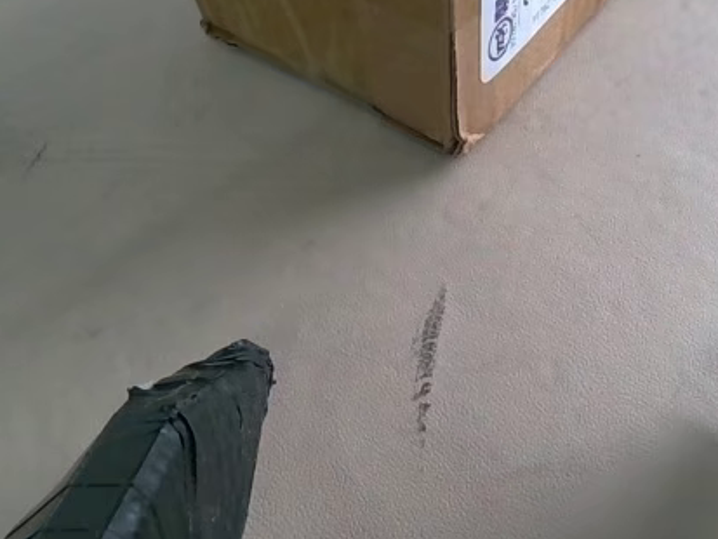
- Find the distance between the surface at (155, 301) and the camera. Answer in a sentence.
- The z-distance from the camera to the surface at (155, 301) is 13.5 cm.
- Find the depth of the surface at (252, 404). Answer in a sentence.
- The camera sees the surface at (252, 404) at a depth of 8.8 cm.
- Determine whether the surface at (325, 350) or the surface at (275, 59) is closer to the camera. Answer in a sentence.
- Of the surface at (325, 350) and the surface at (275, 59), the shallower in depth is the surface at (325, 350).
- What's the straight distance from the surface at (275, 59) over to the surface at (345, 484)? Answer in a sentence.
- The vector from the surface at (275, 59) to the surface at (345, 484) has a length of 10.8 cm.
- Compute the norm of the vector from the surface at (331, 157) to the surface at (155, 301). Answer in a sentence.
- distance from the surface at (331, 157) to the surface at (155, 301) is roughly 4.8 cm
